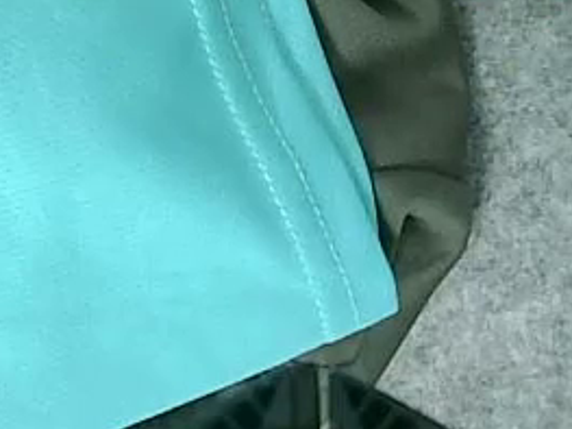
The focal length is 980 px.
> What is the distance between the camera and the teal shirt seen at (14, 94)?
17.3 centimetres
> I need to know: is the surface at (466, 212) nearer the camera than the surface at (120, 62) is? (Y/N)
N
> Checking: how far is the dark shirt seen at (392, 118) from my camera right now?
21.0 centimetres
> The surface at (238, 94): less than 10 centimetres from camera? (Y/N)
N
> From the teal shirt seen at (14, 94), how far is the dark shirt seen at (392, 118)?
7.8 centimetres
> What's the spatial distance between the surface at (103, 351) and the surface at (238, 94)?
5.4 centimetres
> the camera and the surface at (333, 271) more than 45 centimetres apart? (Y/N)
N
> How far into the scene is the surface at (429, 140), counting from the camera?
21.1 centimetres
